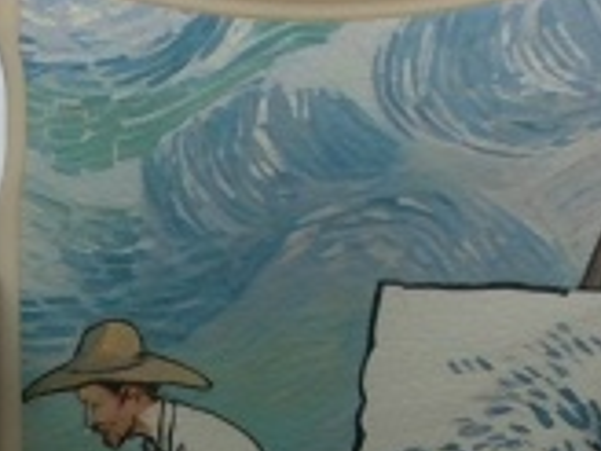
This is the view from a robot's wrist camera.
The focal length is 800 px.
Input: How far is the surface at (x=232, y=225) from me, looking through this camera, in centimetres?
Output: roughly 7.8 centimeters
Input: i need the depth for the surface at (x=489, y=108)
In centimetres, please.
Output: roughly 8.0 centimeters
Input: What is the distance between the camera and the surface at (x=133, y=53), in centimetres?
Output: roughly 7.9 centimeters
